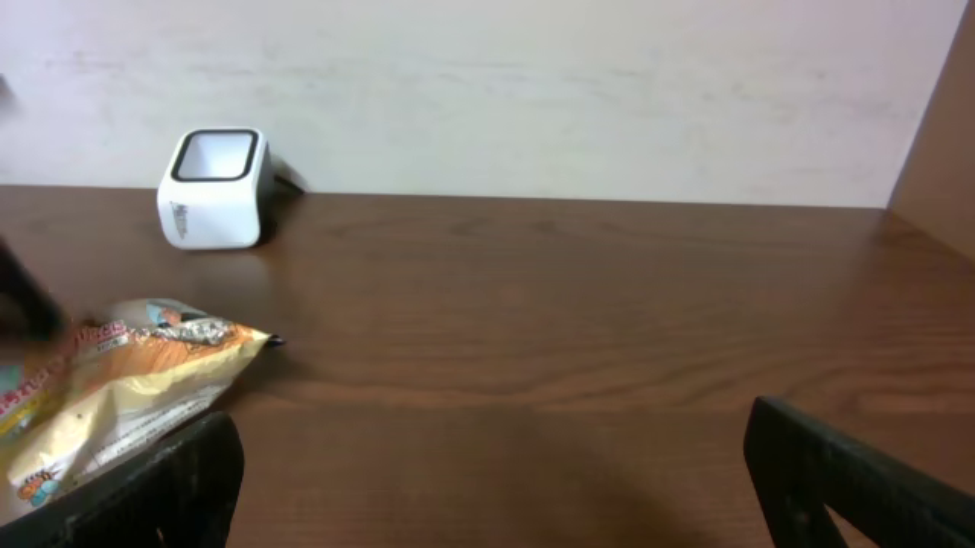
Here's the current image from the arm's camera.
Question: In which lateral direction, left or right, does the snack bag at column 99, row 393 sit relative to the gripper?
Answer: left

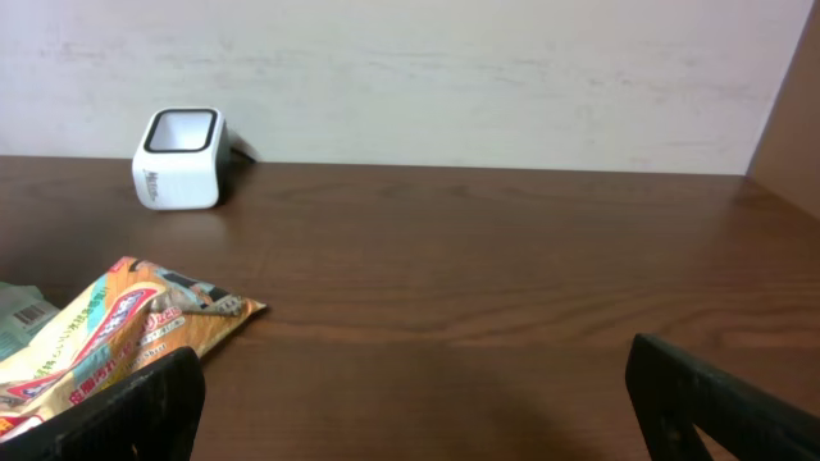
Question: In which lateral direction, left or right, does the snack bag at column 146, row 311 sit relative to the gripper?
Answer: left

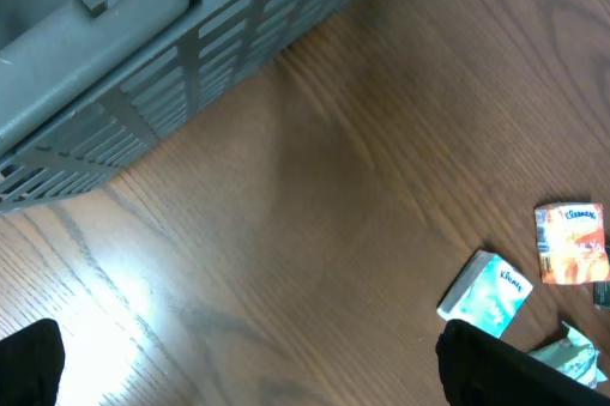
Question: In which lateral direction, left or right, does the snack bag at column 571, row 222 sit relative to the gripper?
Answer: right

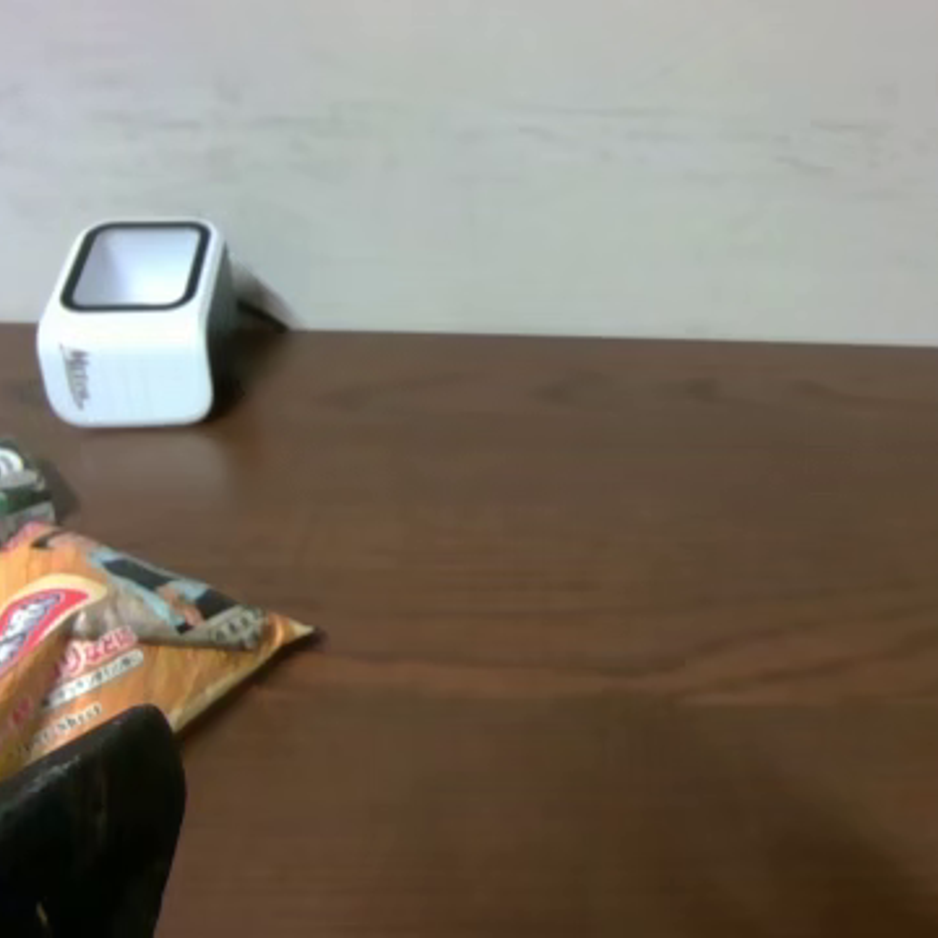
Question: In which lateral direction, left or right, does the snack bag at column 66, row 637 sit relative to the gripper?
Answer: left

